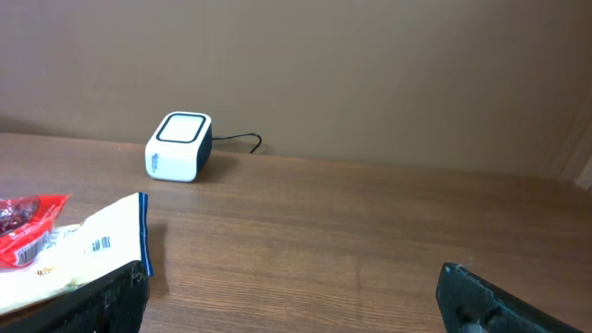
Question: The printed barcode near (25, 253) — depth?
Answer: 28 cm.

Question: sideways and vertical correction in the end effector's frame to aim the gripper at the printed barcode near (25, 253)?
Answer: Left: 25 cm / down: 12 cm.

